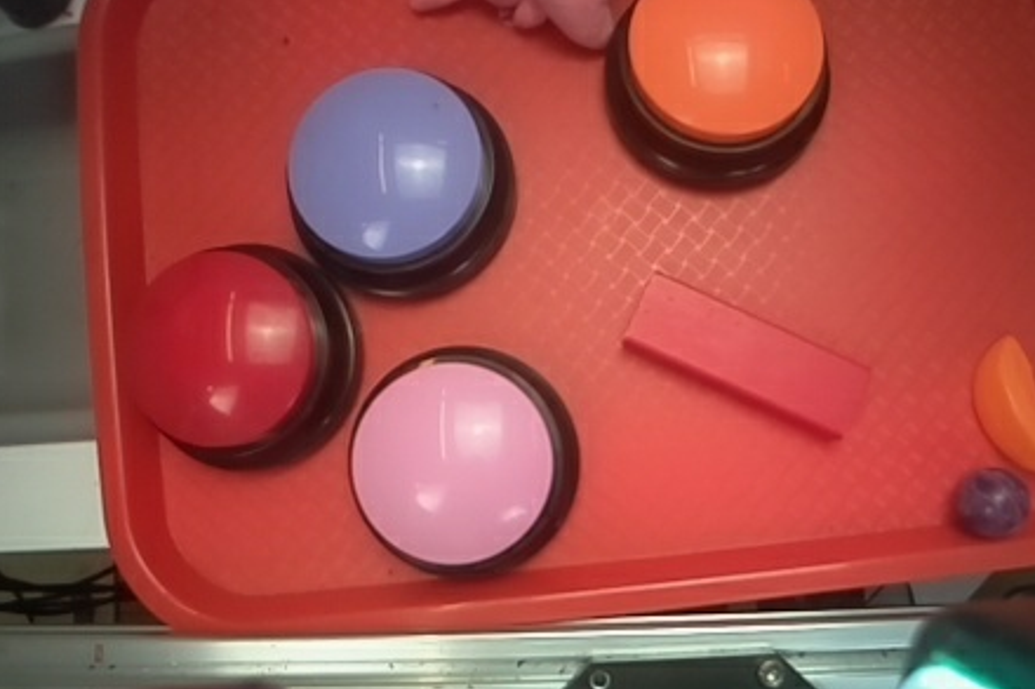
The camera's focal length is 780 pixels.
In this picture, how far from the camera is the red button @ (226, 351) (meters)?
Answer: 0.28 meters.
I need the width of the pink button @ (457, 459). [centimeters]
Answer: 8 centimeters.
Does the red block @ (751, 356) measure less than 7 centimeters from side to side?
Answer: Yes.
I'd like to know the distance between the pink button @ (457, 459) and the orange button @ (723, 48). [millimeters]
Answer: 173 millimeters.
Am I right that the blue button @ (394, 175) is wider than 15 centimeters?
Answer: No.
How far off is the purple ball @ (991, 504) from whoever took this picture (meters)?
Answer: 0.29 meters.
